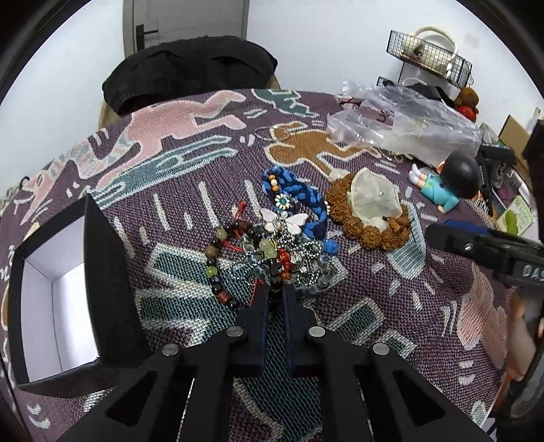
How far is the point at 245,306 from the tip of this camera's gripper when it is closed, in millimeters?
21

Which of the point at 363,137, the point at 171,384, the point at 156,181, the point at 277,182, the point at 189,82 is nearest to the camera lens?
the point at 171,384

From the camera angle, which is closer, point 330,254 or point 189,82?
point 330,254

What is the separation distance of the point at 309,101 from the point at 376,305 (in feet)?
1.314

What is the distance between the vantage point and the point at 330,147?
26.3 centimetres

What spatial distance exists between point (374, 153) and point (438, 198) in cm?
11.7

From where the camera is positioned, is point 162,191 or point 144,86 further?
point 144,86

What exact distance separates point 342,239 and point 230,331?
5.03 inches

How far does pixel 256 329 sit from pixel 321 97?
18.79 inches

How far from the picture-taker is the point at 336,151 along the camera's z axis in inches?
10.14

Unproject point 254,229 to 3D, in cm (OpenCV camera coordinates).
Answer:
(-1.4, -0.5, 15.2)

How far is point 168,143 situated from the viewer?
24.8 cm

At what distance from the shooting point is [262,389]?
9.9 cm

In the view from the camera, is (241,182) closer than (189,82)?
Yes

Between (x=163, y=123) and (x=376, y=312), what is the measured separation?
1.216 ft

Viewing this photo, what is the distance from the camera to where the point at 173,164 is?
0.216 m

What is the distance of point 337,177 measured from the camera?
0.681ft

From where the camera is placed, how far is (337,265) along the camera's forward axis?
15.6cm

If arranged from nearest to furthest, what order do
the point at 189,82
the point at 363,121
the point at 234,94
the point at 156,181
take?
the point at 156,181, the point at 363,121, the point at 234,94, the point at 189,82

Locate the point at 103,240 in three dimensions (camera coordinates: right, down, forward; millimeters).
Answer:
(-113, 3, 105)

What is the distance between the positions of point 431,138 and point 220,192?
0.927 ft

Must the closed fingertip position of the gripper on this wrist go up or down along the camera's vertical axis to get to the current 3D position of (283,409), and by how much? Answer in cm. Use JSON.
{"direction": "down", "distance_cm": 6.8}

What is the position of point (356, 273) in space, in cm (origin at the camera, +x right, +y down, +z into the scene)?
(6.4, 2.9, 15.4)

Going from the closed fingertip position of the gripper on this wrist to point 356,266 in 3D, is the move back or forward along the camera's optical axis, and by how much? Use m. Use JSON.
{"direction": "forward", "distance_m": 0.028}

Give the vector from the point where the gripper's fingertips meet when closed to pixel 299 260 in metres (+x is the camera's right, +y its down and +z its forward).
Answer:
(0.018, -0.018, 0.016)

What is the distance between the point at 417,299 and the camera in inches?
5.54

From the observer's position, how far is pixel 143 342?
0.100 m
